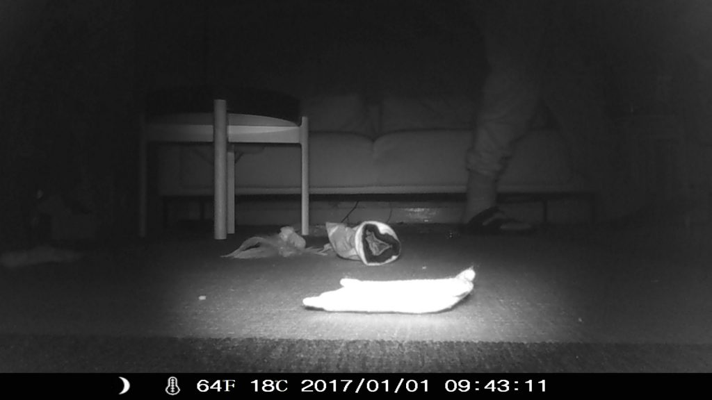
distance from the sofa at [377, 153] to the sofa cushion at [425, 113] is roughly 0.38 m
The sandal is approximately 0.10 m in width.
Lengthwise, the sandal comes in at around 0.27 m.
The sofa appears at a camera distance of 3.67 m.
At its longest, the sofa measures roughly 1.68 m.
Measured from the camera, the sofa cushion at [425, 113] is 3.91 m away.
